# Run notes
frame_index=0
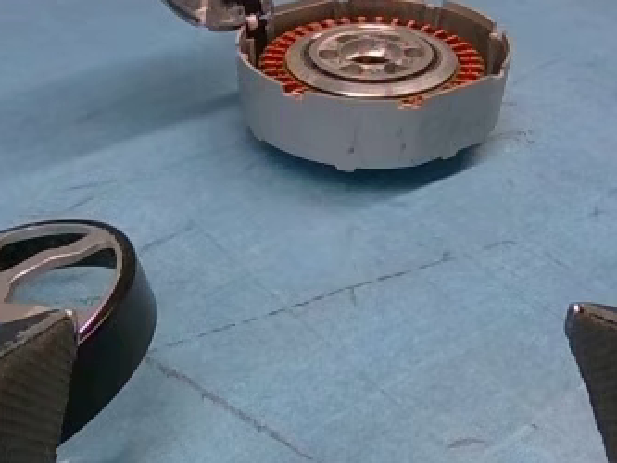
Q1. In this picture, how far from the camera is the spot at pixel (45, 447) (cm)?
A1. About 9.1cm from the camera.

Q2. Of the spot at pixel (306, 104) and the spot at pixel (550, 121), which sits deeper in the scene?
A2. The spot at pixel (550, 121) is more distant.

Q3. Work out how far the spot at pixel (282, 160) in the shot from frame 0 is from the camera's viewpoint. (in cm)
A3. 25.8cm from the camera.

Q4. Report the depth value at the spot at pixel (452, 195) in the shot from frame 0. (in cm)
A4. I'd say 24.1cm.

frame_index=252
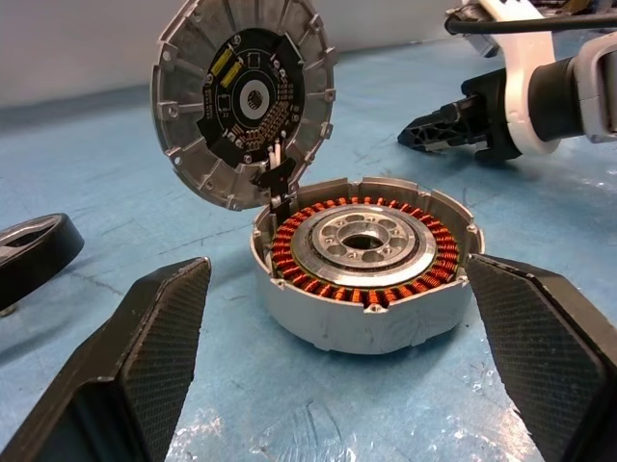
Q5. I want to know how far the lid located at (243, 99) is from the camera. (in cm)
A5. Roughly 15.6cm from the viewpoint.

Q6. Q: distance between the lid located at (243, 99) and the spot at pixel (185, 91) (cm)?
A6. Roughly 2.8cm in a straight line.

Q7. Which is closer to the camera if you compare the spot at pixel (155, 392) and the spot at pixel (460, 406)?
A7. Should be the spot at pixel (155, 392).

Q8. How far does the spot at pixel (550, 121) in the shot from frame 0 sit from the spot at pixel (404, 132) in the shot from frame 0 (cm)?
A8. Somewhere around 8.2cm.

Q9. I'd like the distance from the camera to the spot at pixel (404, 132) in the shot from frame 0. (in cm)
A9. Close to 23.2cm.

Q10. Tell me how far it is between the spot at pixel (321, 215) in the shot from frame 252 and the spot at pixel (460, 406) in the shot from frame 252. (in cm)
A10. That's roughly 9.7cm.

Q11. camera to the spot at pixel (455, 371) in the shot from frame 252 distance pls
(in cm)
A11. Close to 14.1cm.

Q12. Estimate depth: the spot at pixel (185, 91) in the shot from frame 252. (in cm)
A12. About 13.4cm.

